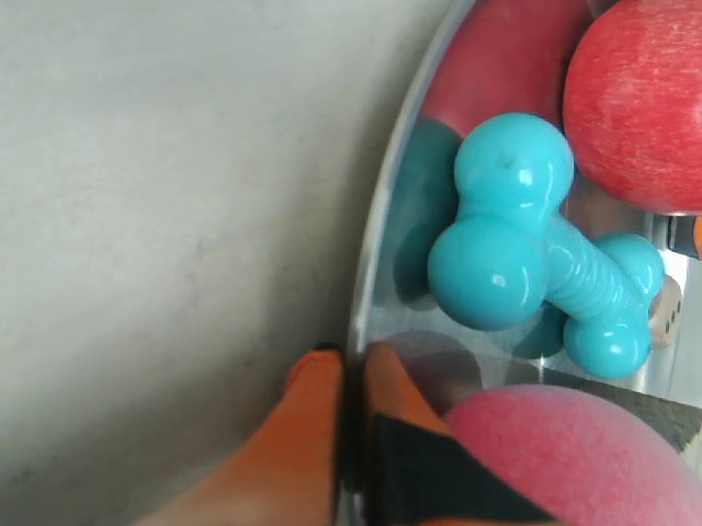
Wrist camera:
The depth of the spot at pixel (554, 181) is 5.3 inches.
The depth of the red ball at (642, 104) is 6.8 inches.
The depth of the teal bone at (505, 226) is 5.3 inches.
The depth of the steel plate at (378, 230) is 4.4 inches.
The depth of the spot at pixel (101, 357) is 3.6 inches.
